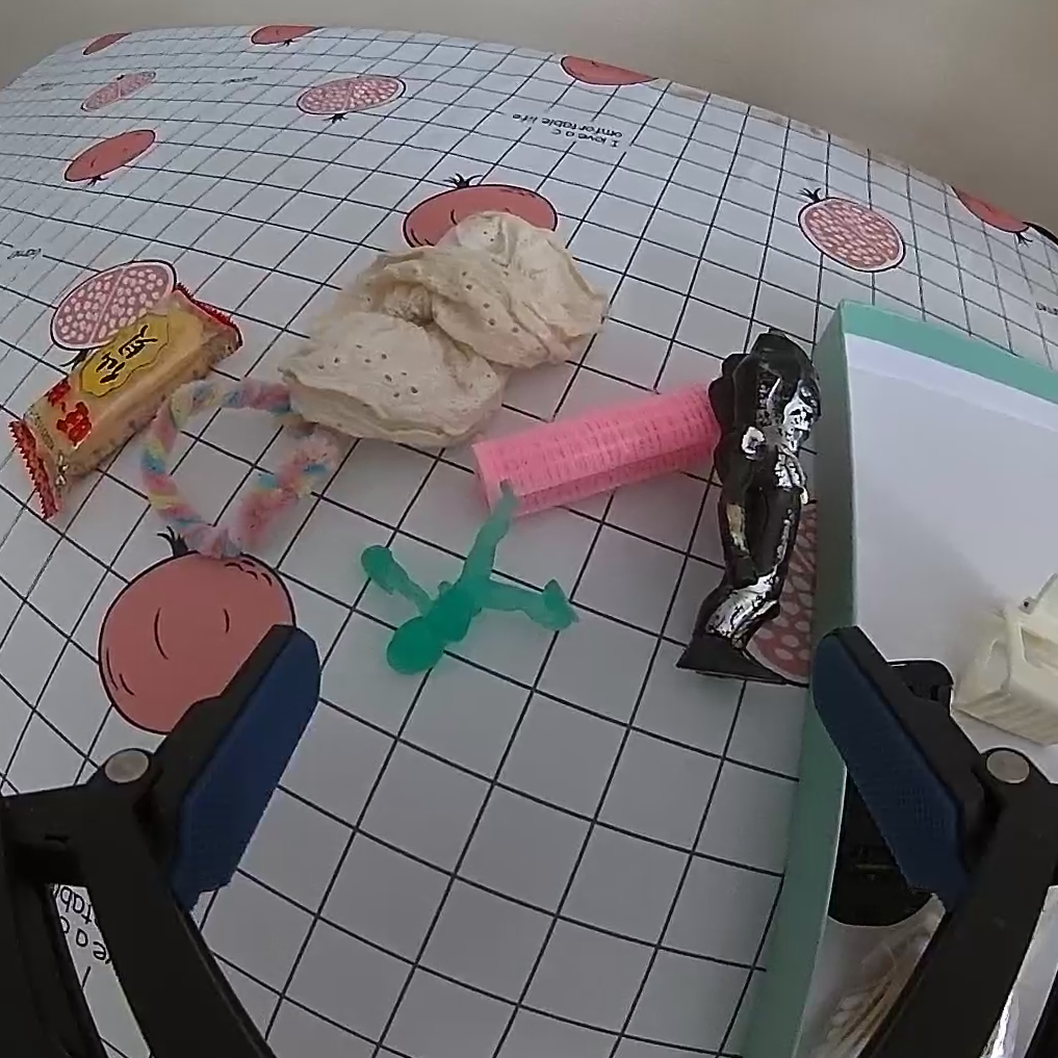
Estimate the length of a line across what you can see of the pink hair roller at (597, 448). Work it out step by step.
True size ~ 2.5 cm
Opposite edges: (588, 411), (608, 490)
Apparent size = sqrt((608 - 588)**2 + (490 - 411)**2) = 81 px
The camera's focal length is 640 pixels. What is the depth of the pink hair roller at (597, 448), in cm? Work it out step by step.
Depth = focal length * true size / apparent size = 640 * 2.5 / 81 = 19.8 cm
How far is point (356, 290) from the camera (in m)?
0.231
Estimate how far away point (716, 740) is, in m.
0.170
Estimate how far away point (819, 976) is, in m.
0.126
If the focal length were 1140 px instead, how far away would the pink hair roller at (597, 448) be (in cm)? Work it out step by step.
Depth = focal length * true size / apparent size = 1140 * 2.5 / 81 = 35.2 cm
